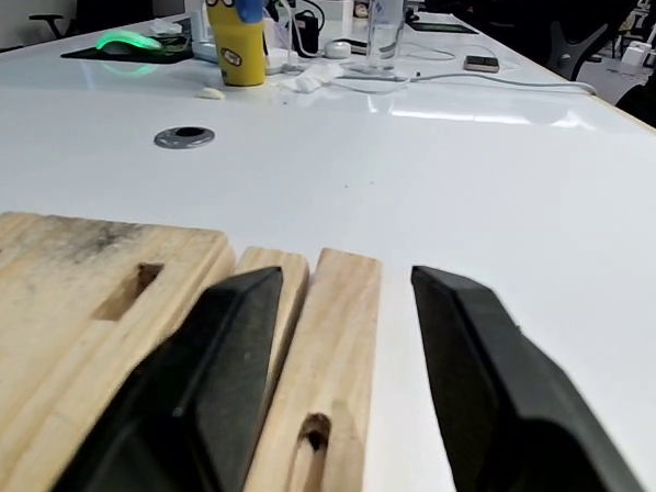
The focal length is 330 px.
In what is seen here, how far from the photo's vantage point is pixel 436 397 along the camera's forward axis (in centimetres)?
8.0

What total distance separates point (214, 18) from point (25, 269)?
0.493 m

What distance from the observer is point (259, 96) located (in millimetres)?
510

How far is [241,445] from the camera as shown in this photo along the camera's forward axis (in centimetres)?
6.7

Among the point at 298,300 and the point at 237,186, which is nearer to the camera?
the point at 298,300

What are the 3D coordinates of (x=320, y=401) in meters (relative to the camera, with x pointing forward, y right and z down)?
(0.113, -0.002, 0.054)

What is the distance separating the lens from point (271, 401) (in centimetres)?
11.8

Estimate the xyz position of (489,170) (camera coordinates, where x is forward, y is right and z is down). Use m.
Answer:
(0.324, 0.157, -0.072)

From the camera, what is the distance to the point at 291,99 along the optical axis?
504mm

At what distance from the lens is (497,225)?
0.248m

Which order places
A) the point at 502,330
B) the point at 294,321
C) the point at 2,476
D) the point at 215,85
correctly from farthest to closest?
the point at 215,85, the point at 294,321, the point at 2,476, the point at 502,330

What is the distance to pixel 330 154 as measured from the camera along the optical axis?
0.345 meters

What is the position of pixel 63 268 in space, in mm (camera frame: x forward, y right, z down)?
(160, -124, 11)

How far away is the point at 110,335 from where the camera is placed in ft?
0.429

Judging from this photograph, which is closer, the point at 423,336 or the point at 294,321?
the point at 423,336

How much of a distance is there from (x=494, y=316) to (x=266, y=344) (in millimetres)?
56

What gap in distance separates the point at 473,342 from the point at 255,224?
200 mm

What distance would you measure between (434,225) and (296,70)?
52.0cm

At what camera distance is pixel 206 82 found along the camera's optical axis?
563 millimetres

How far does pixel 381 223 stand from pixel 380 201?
3.2 cm

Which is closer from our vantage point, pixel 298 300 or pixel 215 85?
pixel 298 300

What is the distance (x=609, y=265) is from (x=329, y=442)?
0.727 feet

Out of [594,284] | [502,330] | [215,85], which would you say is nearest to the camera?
[502,330]
